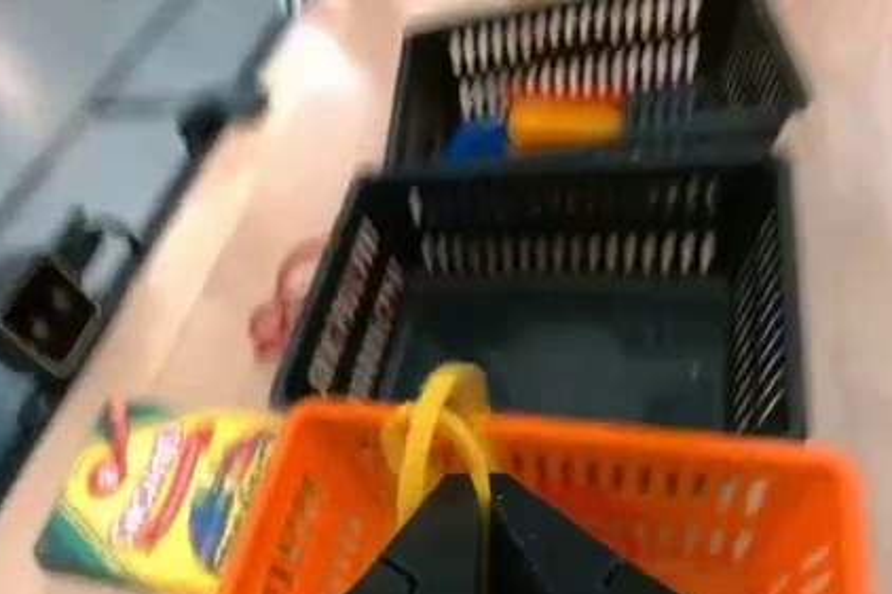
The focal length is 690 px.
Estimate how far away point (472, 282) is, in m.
0.297
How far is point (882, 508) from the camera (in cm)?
20.6
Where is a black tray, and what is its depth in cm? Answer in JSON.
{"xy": [704, 70], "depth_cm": 32.8}
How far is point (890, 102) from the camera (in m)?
0.299
